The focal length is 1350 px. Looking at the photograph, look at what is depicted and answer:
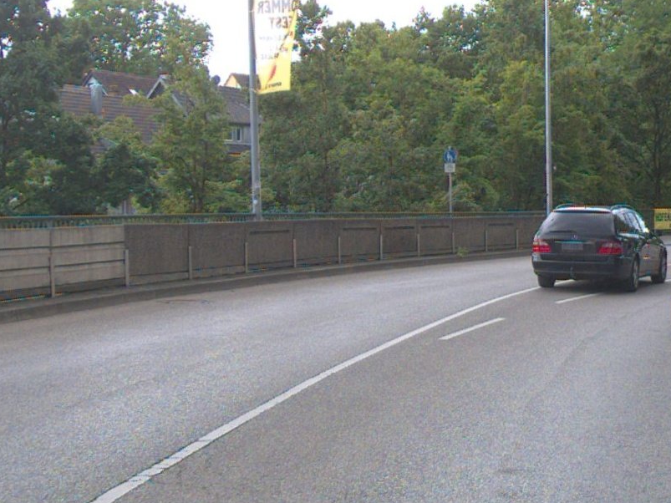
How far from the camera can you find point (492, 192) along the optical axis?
5140 cm

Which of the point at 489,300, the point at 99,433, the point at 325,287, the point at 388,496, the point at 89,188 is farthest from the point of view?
the point at 89,188

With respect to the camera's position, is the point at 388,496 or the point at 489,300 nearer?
the point at 388,496

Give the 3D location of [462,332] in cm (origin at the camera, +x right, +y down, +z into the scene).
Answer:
(154, 94, 1648)

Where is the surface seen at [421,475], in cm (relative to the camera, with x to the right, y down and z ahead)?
(50, 124, 789)

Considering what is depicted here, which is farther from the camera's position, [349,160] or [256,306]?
[349,160]

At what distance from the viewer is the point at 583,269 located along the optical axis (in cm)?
2289

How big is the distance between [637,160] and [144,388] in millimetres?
57203

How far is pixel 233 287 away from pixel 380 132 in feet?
84.7

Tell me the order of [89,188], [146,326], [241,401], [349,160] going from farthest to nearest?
[349,160]
[89,188]
[146,326]
[241,401]

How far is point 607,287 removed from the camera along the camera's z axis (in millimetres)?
24619

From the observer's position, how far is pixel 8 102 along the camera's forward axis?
3139cm

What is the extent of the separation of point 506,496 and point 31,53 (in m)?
26.0

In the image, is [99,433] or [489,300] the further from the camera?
[489,300]

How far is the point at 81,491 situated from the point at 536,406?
4204 mm

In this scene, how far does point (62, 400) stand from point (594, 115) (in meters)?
48.8

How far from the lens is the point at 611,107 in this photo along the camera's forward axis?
58.3 m

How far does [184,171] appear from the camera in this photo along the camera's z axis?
39901 mm

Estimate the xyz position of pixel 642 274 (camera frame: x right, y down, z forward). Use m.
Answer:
(5.63, 0.41, 24.40)

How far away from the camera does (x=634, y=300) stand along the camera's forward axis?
72.5 feet

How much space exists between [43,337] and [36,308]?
1885 millimetres

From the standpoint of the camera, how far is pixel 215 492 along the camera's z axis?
7.45m

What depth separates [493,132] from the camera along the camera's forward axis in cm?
5627
